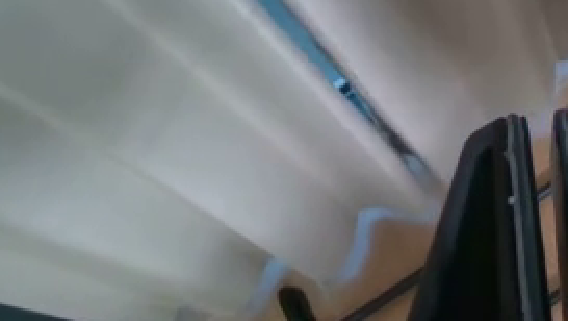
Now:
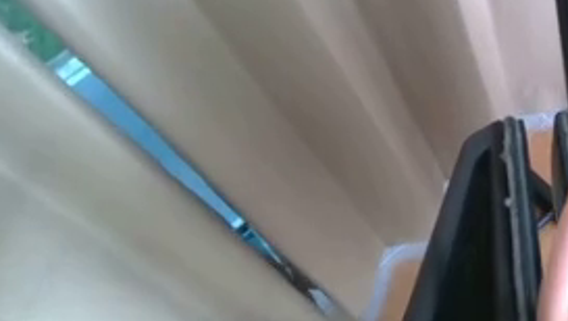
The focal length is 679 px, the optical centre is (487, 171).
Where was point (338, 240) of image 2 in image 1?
[441, 113]
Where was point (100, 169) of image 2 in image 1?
[217, 22]
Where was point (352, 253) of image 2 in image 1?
[449, 123]
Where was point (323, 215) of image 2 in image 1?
[430, 87]
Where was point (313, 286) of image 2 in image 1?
[408, 152]
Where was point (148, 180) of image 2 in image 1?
[262, 37]
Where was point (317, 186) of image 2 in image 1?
[426, 57]
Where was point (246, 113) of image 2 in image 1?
out of view
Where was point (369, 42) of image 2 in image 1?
out of view
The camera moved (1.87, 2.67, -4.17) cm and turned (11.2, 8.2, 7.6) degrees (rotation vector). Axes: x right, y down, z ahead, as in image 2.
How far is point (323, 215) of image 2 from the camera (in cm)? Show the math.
Match in image 1: (430, 87)
Lens distortion: small
Without the rotation = (430, 87) rotated by (-11.2, -8.2, -7.6) degrees = (329, 235)
Parallax in y = 235 - 215 = 20 px
Pixels from centre = 235 - 171 = 64 px
Depth = (focal length · move down - pixels from centre · move ahead) / parallax = (679 · 2.67 - 64 · (-4.17)) / 20 = (1812.93 - (-266.88)) / 20 = 2079.81 / 20 = 104.0 cm
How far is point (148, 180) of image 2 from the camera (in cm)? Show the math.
Match in image 1: (262, 37)
Lens distortion: small
Without the rotation = (262, 37) rotated by (-11.2, -8.2, -7.6) degrees = (145, 206)
Parallax in y = 206 - 180 = 26 px
Pixels from centre = 206 - 171 = 35 px
Depth = (focal length · move down - pixels from centre · move ahead) / parallax = (679 · 2.67 - 35 · (-4.17)) / 26 = (1812.93 - (-145.95)) / 26 = 1958.88 / 26 = 75.3 cm
